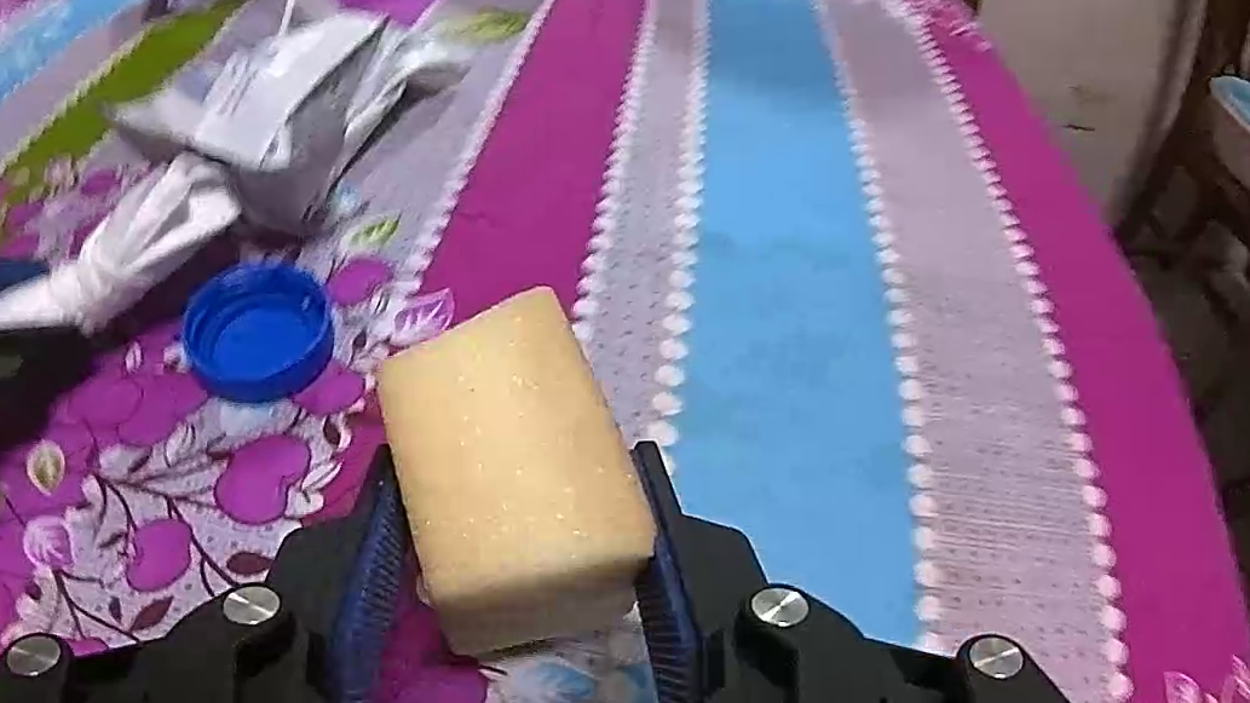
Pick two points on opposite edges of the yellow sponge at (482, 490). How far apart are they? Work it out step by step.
Physical size: about 3.1 cm
Opposite edges: (408, 518), (620, 440)
Size in the image = sqrt((620 - 408)^2 + (518 - 440)^2) = 226 px
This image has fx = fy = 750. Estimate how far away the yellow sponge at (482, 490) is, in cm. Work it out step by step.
Distance = focal length * physical size / size in the image = 750 * 3.1 / 226 = 10.3 cm
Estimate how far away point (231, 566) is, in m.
0.141
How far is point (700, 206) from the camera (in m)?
0.227
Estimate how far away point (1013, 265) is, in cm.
20.6
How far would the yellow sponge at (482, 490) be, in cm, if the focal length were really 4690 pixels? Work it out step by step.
Distance = focal length * physical size / size in the image = 4690 * 3.1 / 226 = 64.3 cm
